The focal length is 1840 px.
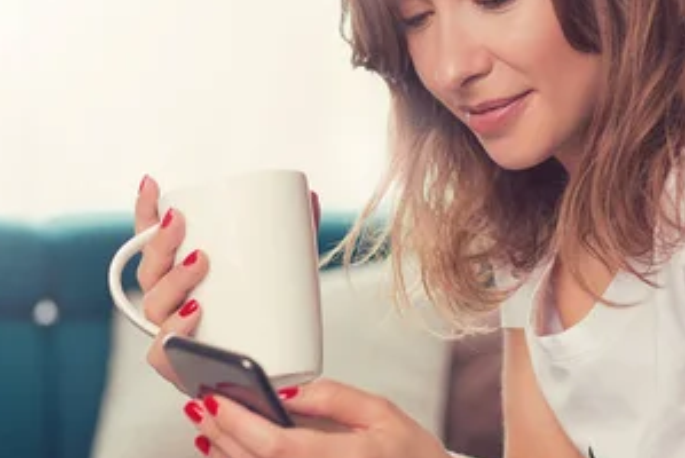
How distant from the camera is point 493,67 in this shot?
1371 mm

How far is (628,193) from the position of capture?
4.50 ft

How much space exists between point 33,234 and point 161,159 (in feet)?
1.61

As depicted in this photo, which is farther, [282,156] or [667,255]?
[282,156]

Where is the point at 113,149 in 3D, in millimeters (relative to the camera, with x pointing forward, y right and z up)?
(3602, -448, 155)

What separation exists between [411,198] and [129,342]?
1453 mm

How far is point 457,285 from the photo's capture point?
1705mm

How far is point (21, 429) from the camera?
3.14 metres

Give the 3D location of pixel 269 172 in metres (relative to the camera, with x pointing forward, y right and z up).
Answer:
(1.27, -0.05, 0.04)

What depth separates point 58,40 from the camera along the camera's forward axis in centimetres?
359

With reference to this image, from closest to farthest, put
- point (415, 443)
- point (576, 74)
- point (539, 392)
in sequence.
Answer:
1. point (415, 443)
2. point (576, 74)
3. point (539, 392)

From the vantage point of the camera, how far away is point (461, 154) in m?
1.66

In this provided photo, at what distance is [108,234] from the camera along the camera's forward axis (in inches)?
125

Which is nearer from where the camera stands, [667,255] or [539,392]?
[667,255]

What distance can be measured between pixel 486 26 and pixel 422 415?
5.39 ft

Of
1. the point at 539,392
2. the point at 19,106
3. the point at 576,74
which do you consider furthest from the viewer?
the point at 19,106

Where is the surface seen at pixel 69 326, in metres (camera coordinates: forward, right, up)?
(3.16, -0.47, -0.17)

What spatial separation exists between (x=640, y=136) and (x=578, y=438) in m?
0.29

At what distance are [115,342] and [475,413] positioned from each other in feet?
2.05

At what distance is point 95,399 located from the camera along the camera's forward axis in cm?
314

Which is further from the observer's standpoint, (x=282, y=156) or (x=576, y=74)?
(x=282, y=156)

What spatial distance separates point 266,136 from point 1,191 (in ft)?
1.75

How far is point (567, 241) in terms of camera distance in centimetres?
144
